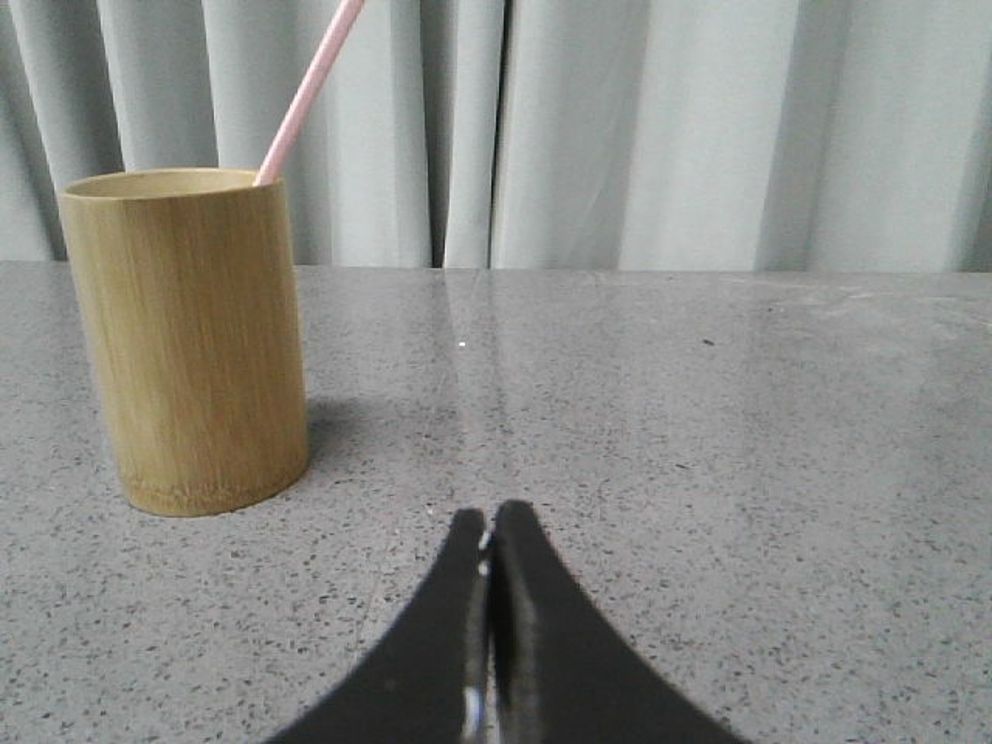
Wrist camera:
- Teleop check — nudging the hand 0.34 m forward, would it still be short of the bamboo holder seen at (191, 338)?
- no
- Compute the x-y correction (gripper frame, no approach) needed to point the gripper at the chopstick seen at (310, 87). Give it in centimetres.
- To line the gripper up with the chopstick seen at (310, 87) in its own frame, it should move 7.6 cm left and 6.3 cm up.
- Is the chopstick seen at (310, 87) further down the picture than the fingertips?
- No.
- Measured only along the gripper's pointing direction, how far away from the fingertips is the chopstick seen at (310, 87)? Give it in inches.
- Approx. 8.8 in.
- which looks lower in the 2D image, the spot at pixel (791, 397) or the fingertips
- The fingertips are lower in the 2D image.
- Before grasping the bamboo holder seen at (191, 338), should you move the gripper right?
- no
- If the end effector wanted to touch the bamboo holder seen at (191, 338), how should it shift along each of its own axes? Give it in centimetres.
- Move 11.4 cm left, 2.3 cm down and 16.7 cm forward.
